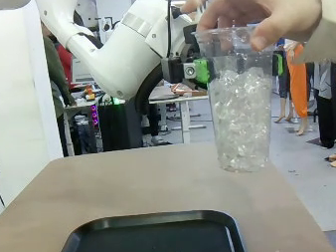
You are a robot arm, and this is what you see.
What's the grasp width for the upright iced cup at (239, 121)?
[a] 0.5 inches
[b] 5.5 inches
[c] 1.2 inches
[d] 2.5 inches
d
